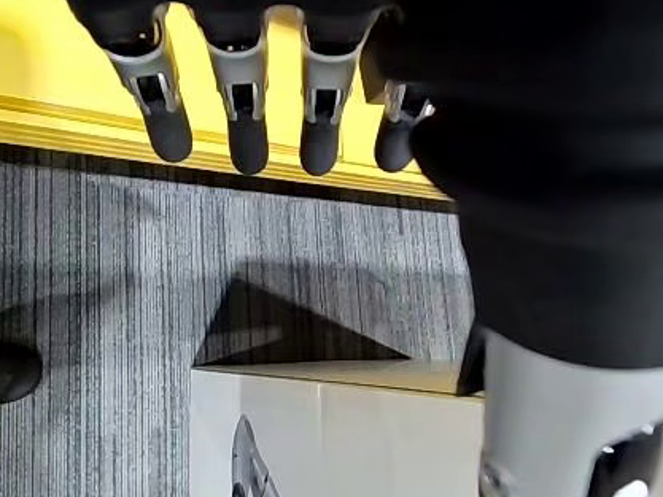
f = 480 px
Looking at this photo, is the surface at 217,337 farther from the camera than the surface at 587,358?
Yes
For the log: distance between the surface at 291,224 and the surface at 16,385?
0.362 meters
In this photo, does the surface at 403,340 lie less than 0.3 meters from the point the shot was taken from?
No
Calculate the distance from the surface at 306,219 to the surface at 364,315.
0.153 meters
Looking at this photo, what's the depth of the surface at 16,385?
0.466 meters
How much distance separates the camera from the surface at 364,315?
0.655 meters
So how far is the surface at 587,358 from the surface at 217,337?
0.543 meters
